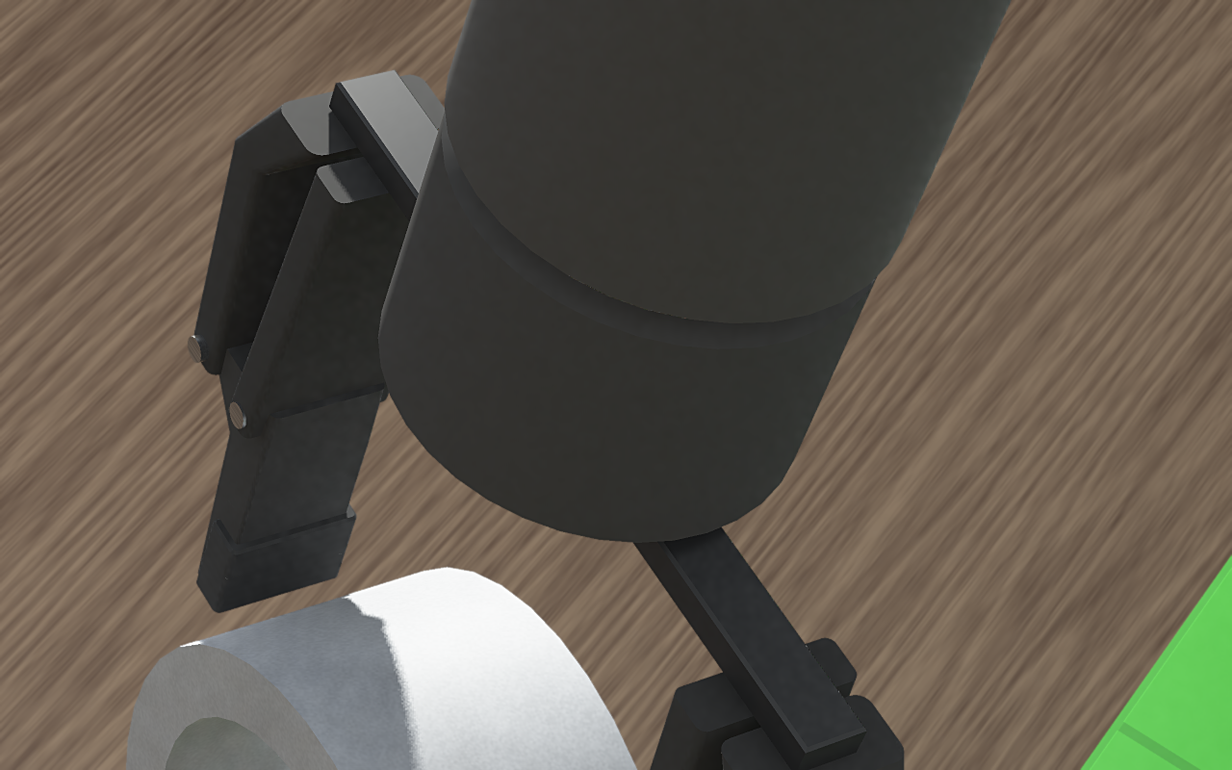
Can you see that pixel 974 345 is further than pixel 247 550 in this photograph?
Yes

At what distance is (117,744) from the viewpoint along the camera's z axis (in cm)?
158.2

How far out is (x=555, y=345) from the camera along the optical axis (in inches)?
18.68

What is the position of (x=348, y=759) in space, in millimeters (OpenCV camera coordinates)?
(-42, 58, 566)

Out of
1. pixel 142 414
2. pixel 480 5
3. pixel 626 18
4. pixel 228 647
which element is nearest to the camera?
pixel 626 18

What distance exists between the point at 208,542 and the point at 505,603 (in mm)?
52

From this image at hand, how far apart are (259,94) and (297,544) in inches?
48.16

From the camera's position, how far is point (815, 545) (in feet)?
5.577

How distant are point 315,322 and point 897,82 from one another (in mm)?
153

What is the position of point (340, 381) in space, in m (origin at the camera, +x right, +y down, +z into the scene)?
(-0.045, -0.001, 0.588)

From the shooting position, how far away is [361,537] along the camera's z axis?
1666mm

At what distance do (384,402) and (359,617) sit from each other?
3.671 ft

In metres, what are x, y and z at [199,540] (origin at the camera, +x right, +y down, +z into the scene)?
(-0.189, 0.071, 1.652)

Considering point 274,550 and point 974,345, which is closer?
point 274,550

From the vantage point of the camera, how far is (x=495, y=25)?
0.458 metres

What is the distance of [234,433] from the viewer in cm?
59.7

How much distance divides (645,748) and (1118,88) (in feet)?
1.626

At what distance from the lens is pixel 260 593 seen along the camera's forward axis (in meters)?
0.619

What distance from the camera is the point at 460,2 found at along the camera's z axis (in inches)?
73.83

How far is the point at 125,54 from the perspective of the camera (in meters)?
1.822

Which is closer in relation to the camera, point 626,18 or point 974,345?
point 626,18

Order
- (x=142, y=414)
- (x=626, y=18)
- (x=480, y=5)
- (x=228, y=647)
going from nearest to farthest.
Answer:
(x=626, y=18) → (x=480, y=5) → (x=228, y=647) → (x=142, y=414)

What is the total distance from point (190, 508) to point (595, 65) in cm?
123.8
